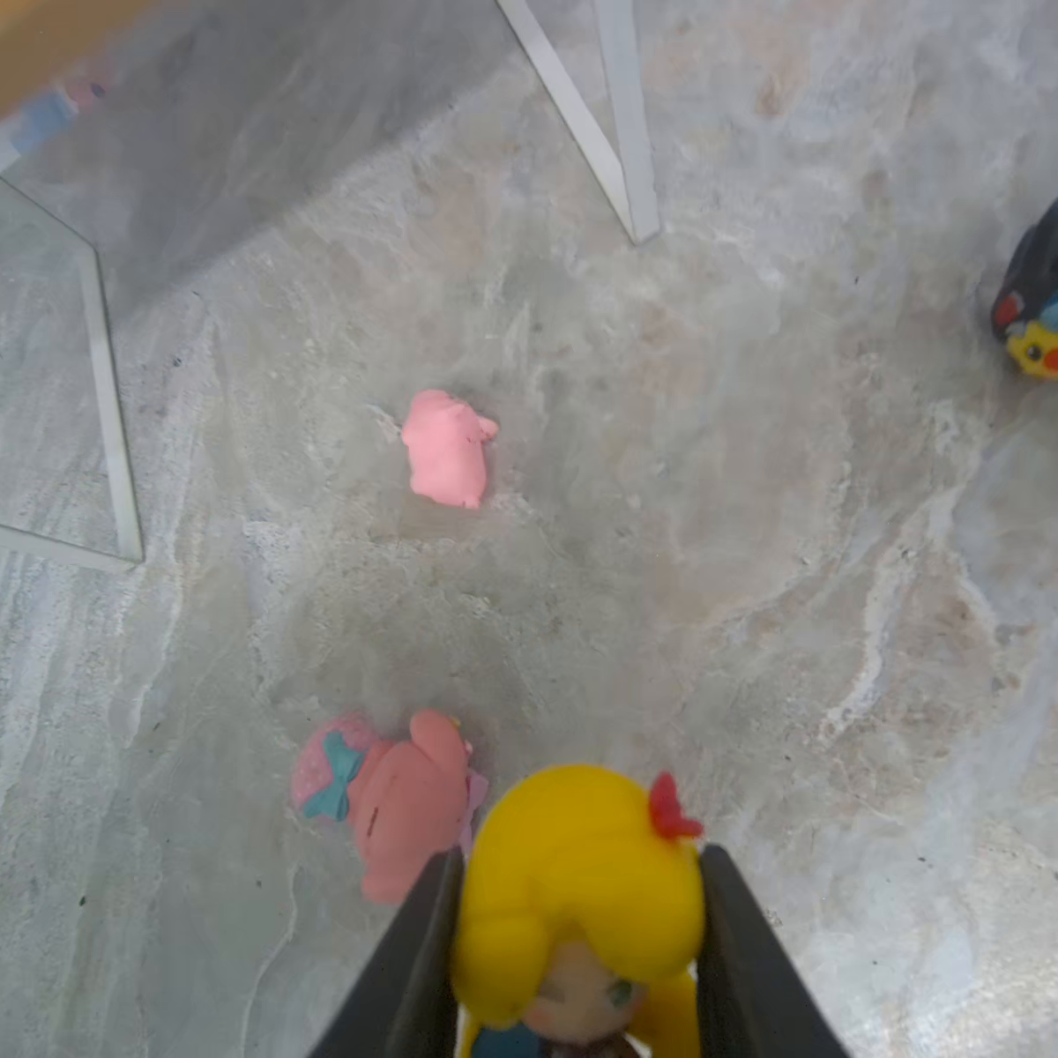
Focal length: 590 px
Q1. Measure the pink pig at pixel (447, 435) to the yellow-haired doll at pixel (582, 883), straight line. Report lengths in inches. Roughly is fine.
A1. 7 inches

Q2. Does a 0.6 inches opening suffice to grasp the pink pig at pixel (447, 435) across its width?
A2. nope

Q3. Please compare the pink pig at pixel (447, 435) and the yellow-haired doll at pixel (582, 883) and say which is nearer to the camera.
A3. the yellow-haired doll

